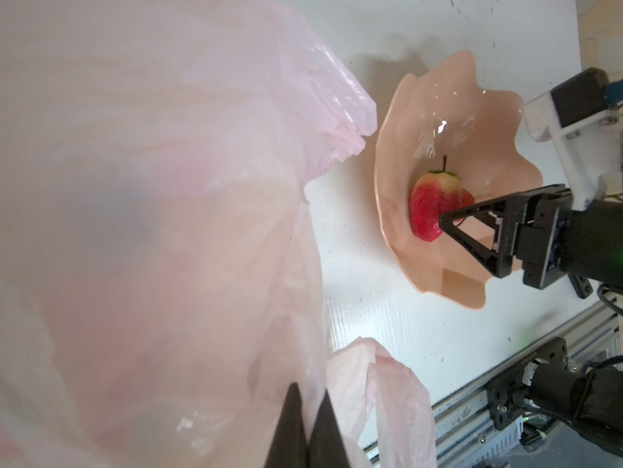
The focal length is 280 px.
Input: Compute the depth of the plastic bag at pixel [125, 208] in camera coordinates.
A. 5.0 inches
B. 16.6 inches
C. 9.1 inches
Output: C
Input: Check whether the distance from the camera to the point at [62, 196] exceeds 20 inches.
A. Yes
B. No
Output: B
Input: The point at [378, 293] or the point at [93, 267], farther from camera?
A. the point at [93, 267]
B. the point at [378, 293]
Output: B
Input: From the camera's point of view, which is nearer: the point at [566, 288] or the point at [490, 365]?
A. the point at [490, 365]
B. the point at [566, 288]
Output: A
